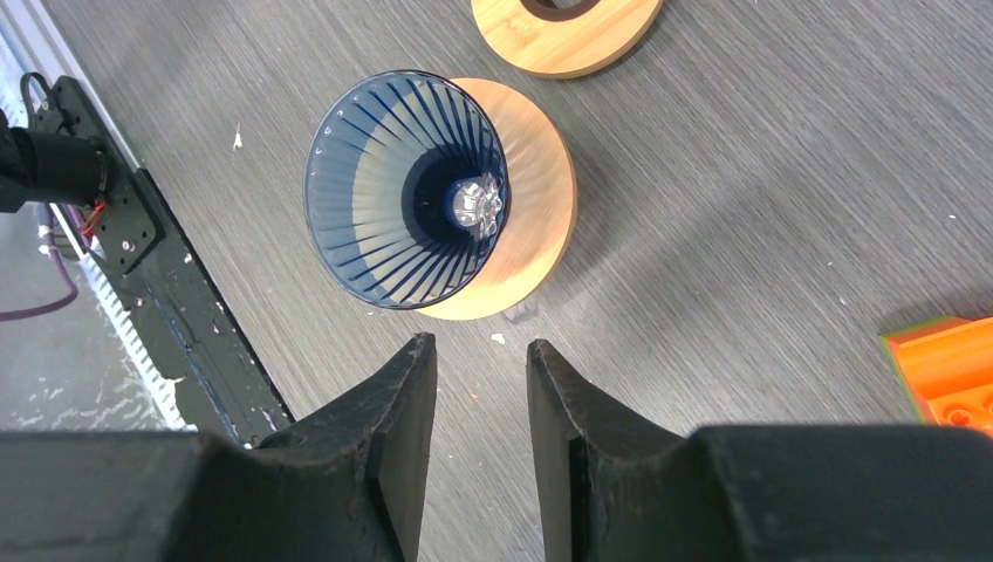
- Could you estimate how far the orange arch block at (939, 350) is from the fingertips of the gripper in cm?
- Approx. 24.0cm
